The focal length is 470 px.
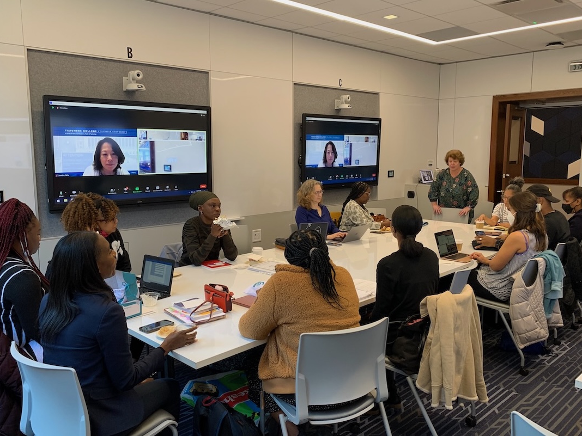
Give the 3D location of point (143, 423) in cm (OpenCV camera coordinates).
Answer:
(-61, 84, 193)

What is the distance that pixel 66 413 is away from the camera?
1.73 m

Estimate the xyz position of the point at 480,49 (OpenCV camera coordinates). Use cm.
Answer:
(283, -251, 703)

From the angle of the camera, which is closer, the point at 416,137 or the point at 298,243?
the point at 298,243

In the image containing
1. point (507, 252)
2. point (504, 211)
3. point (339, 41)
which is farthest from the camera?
point (339, 41)

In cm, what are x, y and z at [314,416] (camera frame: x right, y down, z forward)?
(10, 87, 207)

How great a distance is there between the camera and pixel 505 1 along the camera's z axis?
4.64 metres

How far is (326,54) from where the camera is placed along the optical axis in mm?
6369

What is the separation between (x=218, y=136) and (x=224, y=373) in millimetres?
3210

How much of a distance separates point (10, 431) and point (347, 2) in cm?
443

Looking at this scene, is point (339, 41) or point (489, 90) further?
point (489, 90)

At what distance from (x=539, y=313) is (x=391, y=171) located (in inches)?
174

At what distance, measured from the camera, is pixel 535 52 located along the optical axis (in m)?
7.19

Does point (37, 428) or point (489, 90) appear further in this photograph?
point (489, 90)

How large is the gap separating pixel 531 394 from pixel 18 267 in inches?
126

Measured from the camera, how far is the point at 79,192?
4216 millimetres

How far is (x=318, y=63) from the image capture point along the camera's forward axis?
6275 mm

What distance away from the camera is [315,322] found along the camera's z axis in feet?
6.84

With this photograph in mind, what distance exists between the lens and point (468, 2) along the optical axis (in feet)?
15.4

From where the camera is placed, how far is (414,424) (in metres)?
2.82

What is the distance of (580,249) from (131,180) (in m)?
4.13

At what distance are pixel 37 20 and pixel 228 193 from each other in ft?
8.12

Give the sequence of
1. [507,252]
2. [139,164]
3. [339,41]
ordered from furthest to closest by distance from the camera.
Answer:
[339,41]
[139,164]
[507,252]
